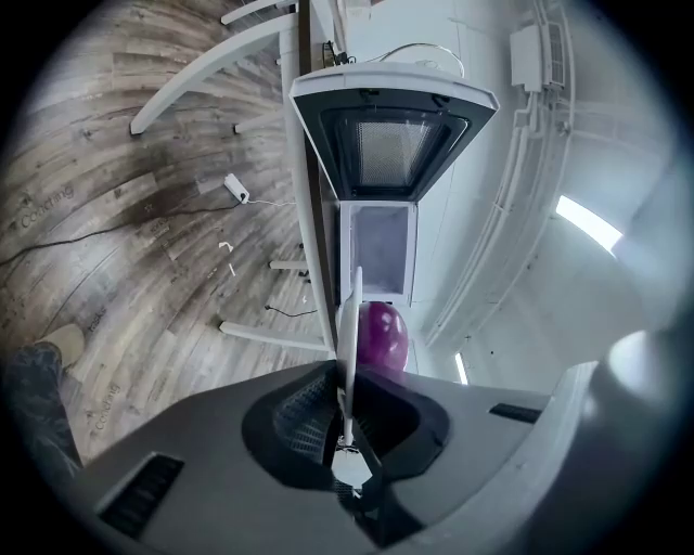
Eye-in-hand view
true distance point [448, 248] to point [217, 331] (millimeters)	3311
depth to point [219, 261] (millimeters)	830
range point [219, 261] to point [228, 298] (millimeters)	241
point [217, 331] depth from viewpoint (millimeters)	802
point [228, 298] z-depth (millimeters)	904
distance from camera to point [211, 177] (millimeters)	683
point [479, 347] or point [290, 282] nearer camera	point [290, 282]
point-to-point distance point [479, 347]–point [211, 177] (millimeters)	4747
